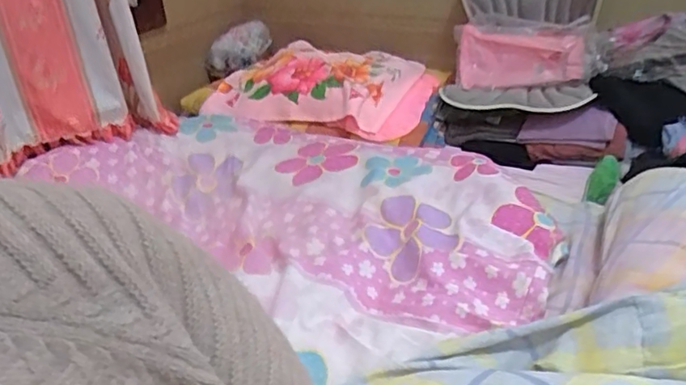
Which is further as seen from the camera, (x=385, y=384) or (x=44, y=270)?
(x=385, y=384)

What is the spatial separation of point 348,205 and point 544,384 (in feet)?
1.955

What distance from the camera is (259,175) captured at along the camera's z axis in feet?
4.656

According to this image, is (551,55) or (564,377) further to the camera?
(551,55)

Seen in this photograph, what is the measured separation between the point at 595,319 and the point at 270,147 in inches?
38.18

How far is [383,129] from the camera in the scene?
59.31 inches

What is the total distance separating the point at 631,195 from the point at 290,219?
0.639 meters

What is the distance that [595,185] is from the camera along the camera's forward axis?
128.8 centimetres

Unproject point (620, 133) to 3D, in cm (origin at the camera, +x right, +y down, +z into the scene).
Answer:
(66.9, -14.1, 141.9)

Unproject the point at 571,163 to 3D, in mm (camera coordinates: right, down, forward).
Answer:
(552, -69, 1425)

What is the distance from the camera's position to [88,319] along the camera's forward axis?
18.7 centimetres

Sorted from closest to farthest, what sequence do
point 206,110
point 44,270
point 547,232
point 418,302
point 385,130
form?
point 44,270, point 418,302, point 547,232, point 385,130, point 206,110

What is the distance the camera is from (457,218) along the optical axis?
111.1 centimetres

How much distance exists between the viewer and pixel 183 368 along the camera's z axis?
19.8 centimetres

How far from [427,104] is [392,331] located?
3.045 feet

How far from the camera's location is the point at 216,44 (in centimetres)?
201.3

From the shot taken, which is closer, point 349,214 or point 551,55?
point 349,214

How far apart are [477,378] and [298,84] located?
1.172 meters

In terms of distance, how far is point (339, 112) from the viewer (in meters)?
1.619

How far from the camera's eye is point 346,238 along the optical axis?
111.0cm

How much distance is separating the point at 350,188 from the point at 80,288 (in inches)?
42.14

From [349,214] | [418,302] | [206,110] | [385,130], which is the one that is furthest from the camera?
[206,110]

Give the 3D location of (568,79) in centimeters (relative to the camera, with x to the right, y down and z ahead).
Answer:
(58.2, -29.2, 152.3)
